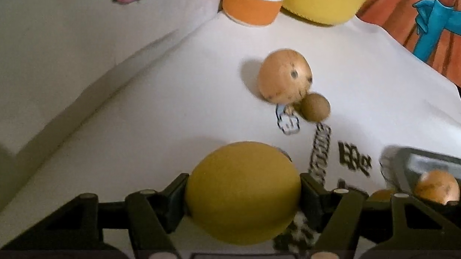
Input: pick left or right: which way must the metal tray @ <409, 164> move to be horizontally centred in the image?
A. right
B. left
Output: B
Input: in the frame, does the large yellow fruit @ <242, 192> sit left or right of the metal tray @ <409, 164>?
A. right
B. left
Output: B
Input: Would getting the metal tray @ <409, 164> to the large yellow fruit @ <242, 192> involve moving it closer to the camera or farther from the camera?
A. farther
B. closer
Output: B
Input: To get the metal tray @ <409, 164> over to the speckled fruit @ <285, 73>, would it have to go right or left in the image?
A. right
B. left
Output: B
Input: Is the width of the large yellow fruit @ <242, 192> under 3cm?
A. Yes
B. No
Output: B
Input: Benchmarked against the speckled fruit @ <285, 73>, is the large yellow fruit @ <242, 192> farther or closer from the viewer's standpoint?
A. closer
B. farther
Output: A
Input: Direction in the image for moving the large yellow fruit @ <242, 192> to the speckled fruit @ <285, 73>? Pick up or down.
A. down
B. up
Output: B
